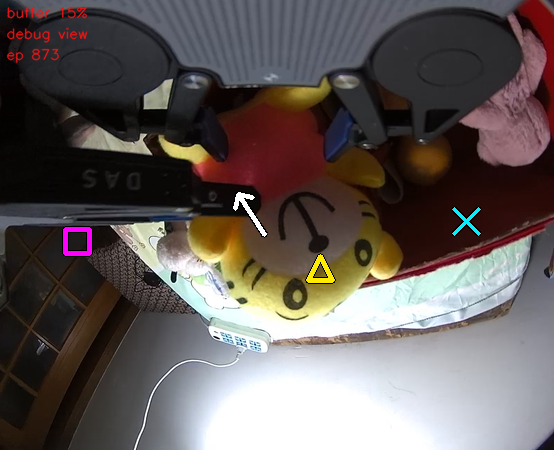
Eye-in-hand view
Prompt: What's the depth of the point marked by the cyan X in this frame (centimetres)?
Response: 15.8 cm

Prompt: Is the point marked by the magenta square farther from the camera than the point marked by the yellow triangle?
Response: yep

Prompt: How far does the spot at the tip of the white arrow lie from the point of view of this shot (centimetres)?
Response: 14.4 cm

